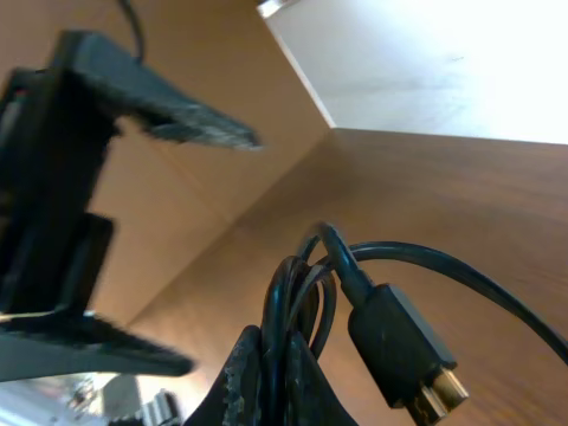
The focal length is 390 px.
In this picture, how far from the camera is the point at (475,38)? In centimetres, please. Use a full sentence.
From the viewpoint of this photo, the point at (475,38) is 58.9 cm away.
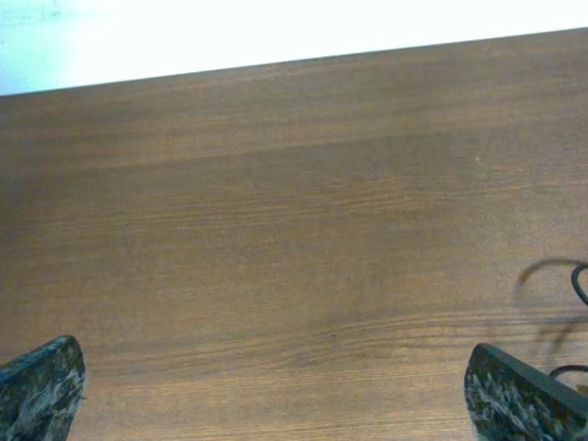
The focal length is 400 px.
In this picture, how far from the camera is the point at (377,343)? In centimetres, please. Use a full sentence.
From the viewpoint of this photo, the point at (377,343) is 43.7 cm away.
